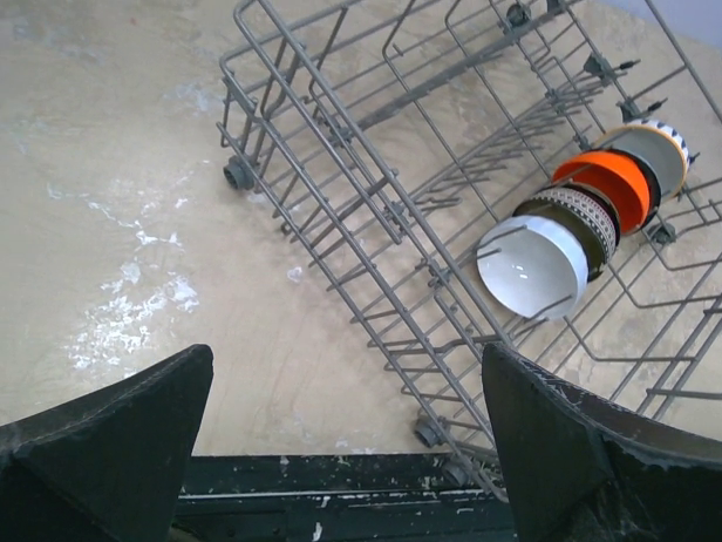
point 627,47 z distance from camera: 746 mm
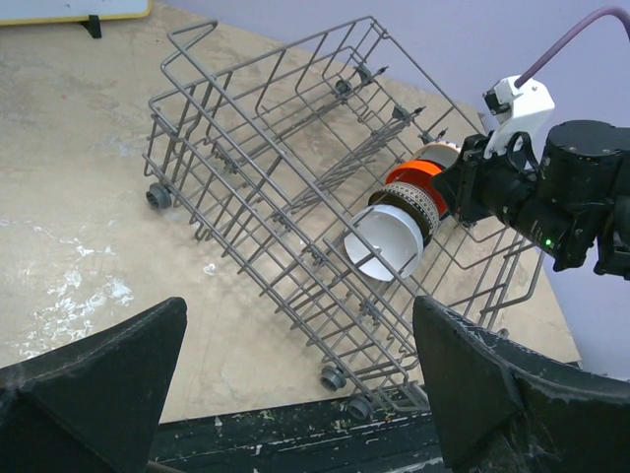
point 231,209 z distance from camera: 553 mm
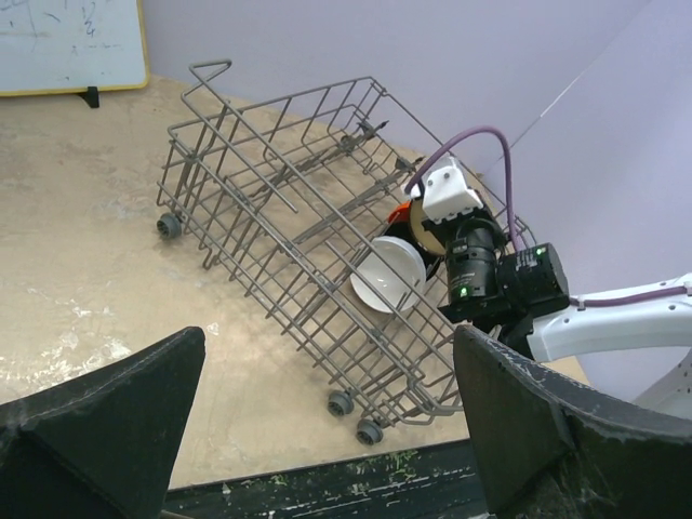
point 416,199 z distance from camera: 472 mm
